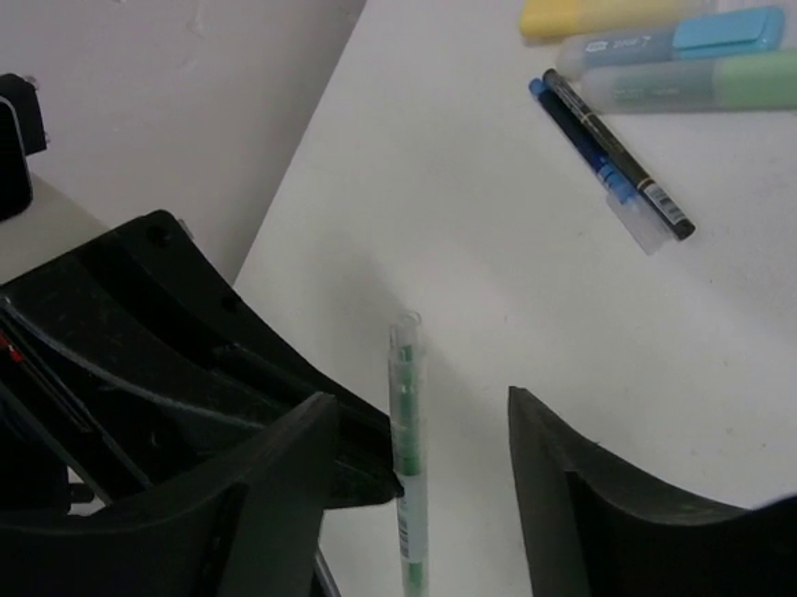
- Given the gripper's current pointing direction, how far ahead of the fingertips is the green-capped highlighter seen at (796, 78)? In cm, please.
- 14.2 cm
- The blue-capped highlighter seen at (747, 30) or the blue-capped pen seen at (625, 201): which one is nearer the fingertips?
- the blue-capped pen
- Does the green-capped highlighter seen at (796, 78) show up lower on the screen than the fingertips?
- no
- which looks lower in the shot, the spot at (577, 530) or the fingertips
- the spot at (577, 530)
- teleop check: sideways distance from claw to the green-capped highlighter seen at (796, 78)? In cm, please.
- right by 15.4 cm
